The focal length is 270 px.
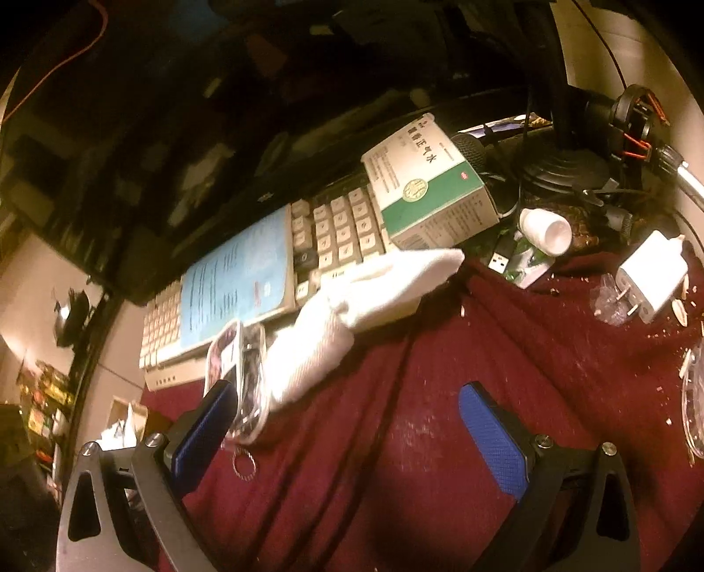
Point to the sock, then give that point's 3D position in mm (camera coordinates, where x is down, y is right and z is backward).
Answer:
[352,308], at (3, 3, -160)

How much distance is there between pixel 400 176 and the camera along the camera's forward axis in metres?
0.166

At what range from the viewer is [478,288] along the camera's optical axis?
155mm

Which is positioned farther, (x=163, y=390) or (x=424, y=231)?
(x=163, y=390)

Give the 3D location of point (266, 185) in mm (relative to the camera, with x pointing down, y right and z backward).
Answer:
(-117, -80, -240)

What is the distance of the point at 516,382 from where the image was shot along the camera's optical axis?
12.0 centimetres

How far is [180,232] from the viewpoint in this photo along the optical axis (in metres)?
0.269

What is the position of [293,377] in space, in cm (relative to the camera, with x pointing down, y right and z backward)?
(4.7, -3.5, -16.8)

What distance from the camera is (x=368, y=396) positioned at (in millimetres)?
161

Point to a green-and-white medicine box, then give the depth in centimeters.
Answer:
(427, 189), 14.9 centimeters

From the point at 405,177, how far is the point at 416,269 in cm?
6.8

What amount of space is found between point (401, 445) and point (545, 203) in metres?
0.188

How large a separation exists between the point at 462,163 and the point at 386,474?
184mm

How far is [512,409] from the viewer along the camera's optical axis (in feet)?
0.370

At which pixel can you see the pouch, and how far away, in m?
[247,379], 0.167 m

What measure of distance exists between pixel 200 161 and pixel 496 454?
297 millimetres

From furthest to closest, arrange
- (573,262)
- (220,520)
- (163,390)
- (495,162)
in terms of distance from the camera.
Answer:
1. (163,390)
2. (495,162)
3. (220,520)
4. (573,262)

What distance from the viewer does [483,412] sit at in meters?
0.085

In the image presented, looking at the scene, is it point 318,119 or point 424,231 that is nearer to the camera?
point 424,231

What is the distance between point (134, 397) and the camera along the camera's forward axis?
2.525 ft
